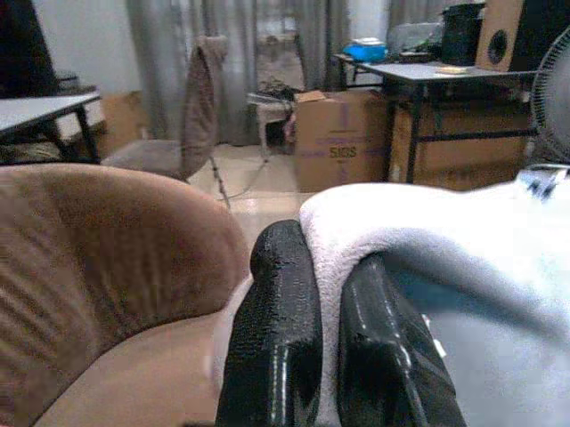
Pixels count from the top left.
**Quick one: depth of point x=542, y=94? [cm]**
Its depth is about 103.7 cm.

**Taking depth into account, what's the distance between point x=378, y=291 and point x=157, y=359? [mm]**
I'd say 658 mm.

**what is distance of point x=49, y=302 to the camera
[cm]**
That's 60.3 cm.

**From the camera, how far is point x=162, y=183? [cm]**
Estimated at 72.4 cm.

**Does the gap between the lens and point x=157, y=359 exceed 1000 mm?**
No.

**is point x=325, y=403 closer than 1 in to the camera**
No.

